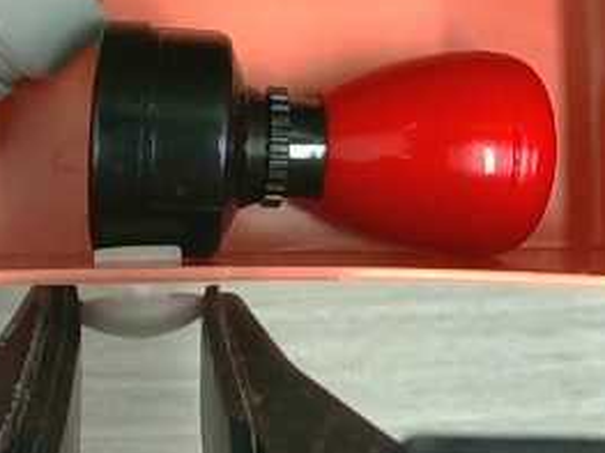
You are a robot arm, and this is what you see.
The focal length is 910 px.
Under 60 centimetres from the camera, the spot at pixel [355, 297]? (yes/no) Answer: Yes
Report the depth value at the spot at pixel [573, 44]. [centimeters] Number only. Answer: 18.1
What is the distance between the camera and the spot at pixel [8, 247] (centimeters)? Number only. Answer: 17.2
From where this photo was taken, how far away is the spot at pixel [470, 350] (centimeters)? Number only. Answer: 25.9
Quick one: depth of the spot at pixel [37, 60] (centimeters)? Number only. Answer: 14.6
